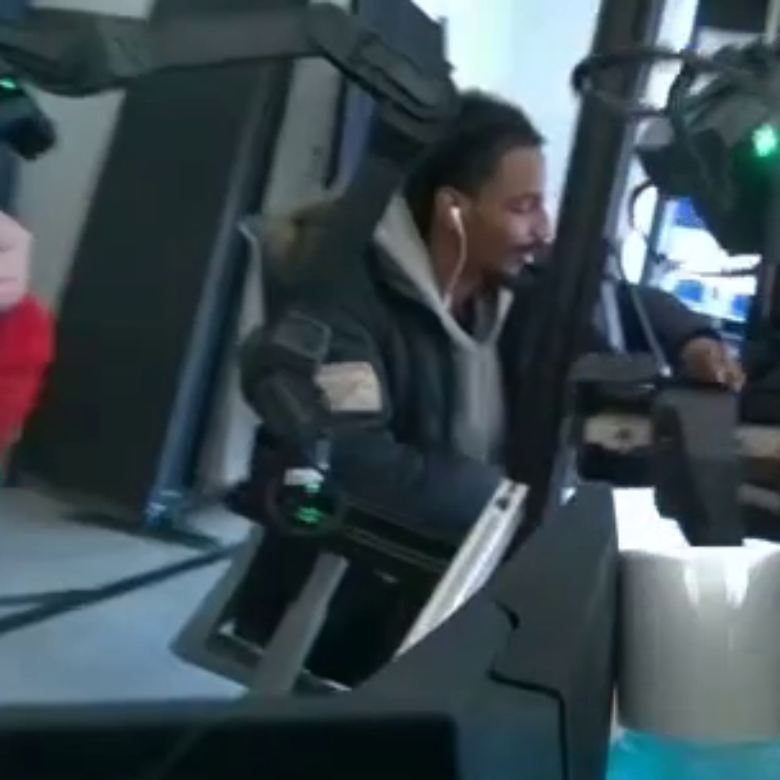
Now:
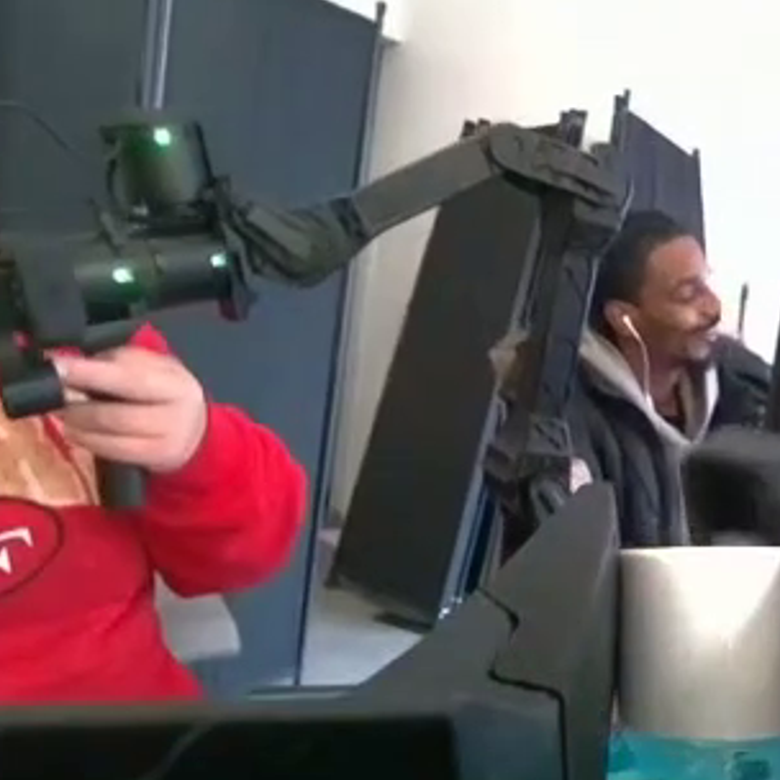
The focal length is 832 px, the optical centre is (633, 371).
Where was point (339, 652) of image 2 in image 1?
[30, 561]
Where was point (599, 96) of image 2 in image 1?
out of view
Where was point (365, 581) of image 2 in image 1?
[50, 476]
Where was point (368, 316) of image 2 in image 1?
[46, 172]
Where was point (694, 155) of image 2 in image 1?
[440, 23]
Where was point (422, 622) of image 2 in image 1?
[129, 518]
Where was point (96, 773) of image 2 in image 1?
on the gripper
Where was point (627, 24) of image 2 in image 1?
out of view
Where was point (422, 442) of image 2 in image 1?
[123, 322]
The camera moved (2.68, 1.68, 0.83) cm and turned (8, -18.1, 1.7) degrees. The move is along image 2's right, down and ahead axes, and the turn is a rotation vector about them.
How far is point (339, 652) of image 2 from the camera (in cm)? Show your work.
Same point in image 1: (30, 561)
Lens distortion: too large to triangulate
Depth ≈ 244.0 cm
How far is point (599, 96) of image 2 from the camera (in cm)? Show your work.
Same point in image 1: out of view, so can't triangulate
Depth ≈ 306.4 cm
